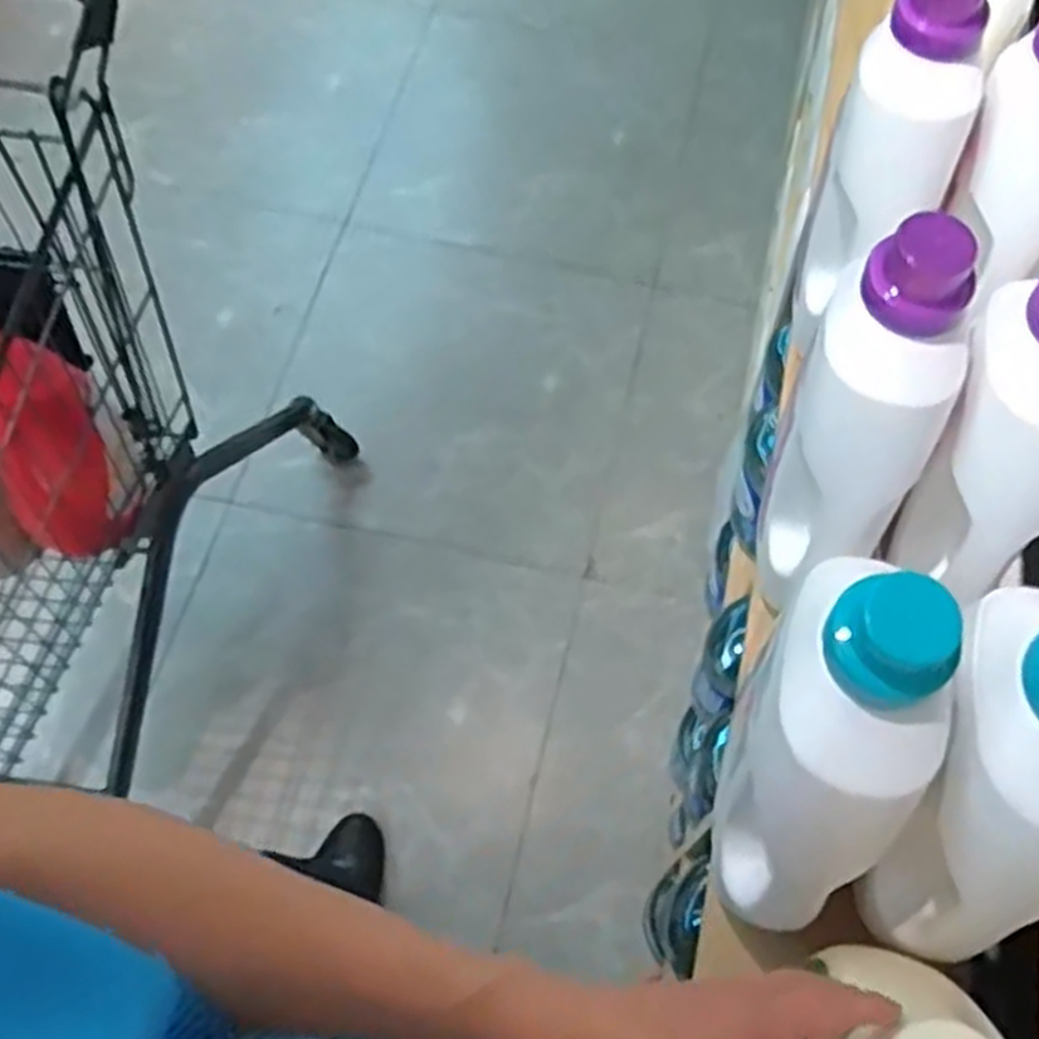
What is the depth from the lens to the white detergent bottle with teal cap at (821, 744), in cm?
56.8
